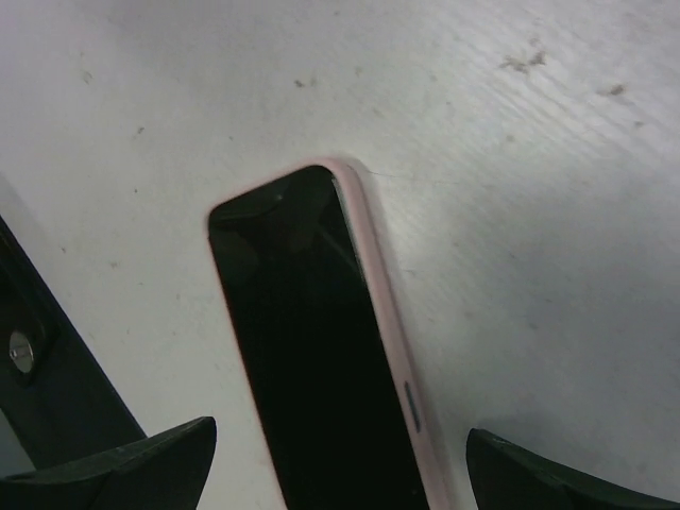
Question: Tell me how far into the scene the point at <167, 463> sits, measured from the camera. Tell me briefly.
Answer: The point at <167, 463> is at a depth of 10.0 centimetres.

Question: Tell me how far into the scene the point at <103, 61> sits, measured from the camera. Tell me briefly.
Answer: The point at <103, 61> is at a depth of 18.6 centimetres.

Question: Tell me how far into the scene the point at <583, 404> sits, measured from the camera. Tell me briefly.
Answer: The point at <583, 404> is at a depth of 12.5 centimetres.

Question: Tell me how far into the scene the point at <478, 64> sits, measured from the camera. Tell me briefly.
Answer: The point at <478, 64> is at a depth of 11.6 centimetres.

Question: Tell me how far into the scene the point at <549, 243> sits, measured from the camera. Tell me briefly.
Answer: The point at <549, 243> is at a depth of 11.8 centimetres.

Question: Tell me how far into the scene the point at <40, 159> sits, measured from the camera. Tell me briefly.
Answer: The point at <40, 159> is at a depth of 22.9 centimetres.

